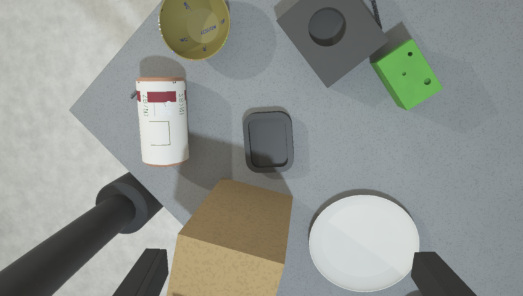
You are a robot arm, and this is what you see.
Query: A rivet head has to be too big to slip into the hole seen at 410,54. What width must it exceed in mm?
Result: Approx. 6 millimetres
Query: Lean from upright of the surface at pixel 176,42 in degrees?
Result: Approx. 30 deg
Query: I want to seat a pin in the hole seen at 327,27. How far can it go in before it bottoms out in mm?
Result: Approx. 21 millimetres
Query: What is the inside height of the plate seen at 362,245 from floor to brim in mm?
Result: Approx. 10 millimetres
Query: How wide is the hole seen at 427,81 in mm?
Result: Approx. 8 millimetres
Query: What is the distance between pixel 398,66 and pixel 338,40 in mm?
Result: Approx. 83 millimetres
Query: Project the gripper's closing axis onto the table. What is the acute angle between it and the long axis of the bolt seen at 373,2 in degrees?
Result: Approx. 71 deg
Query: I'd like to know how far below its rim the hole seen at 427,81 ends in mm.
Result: Approx. 6 millimetres
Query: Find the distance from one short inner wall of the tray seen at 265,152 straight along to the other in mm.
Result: Approx. 72 millimetres
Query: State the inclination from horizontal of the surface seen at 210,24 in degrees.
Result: Approx. 0 deg
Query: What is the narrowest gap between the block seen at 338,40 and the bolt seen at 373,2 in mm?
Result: Approx. 4 millimetres
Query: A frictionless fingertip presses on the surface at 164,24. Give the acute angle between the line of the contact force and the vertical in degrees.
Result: Approx. 69 deg
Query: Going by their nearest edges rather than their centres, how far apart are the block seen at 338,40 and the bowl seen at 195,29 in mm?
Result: Approx. 59 millimetres
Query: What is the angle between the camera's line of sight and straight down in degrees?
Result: Approx. 16 deg
